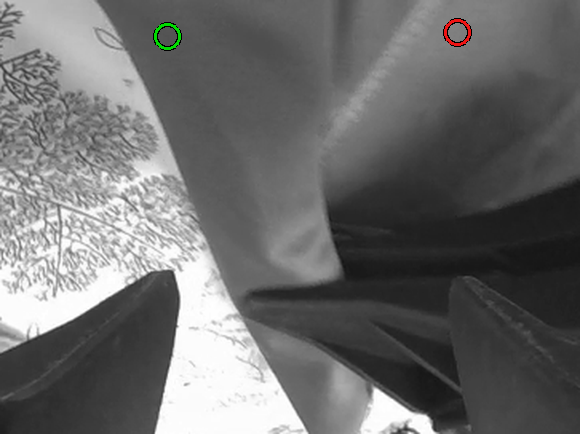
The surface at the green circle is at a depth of 11.8 centimetres.
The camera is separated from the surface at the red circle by 17.4 centimetres.
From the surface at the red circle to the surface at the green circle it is 9.1 centimetres.
